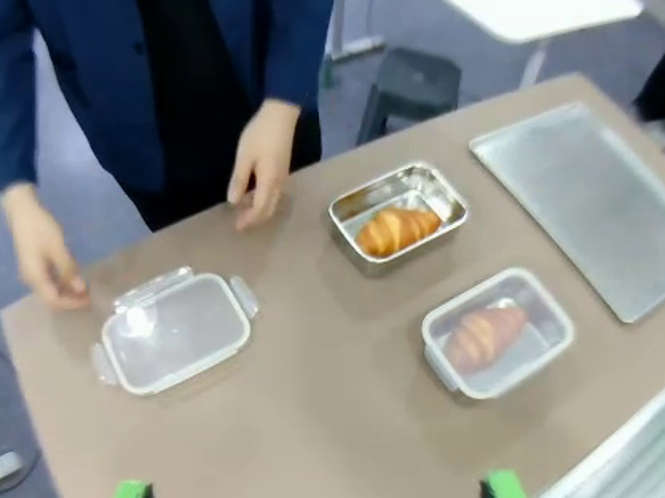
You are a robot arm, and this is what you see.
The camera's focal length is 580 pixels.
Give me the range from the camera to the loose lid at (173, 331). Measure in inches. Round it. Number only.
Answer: 30
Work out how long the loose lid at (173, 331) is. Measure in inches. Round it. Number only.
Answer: 9
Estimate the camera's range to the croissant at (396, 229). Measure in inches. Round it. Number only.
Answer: 31
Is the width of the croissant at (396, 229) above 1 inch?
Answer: Yes
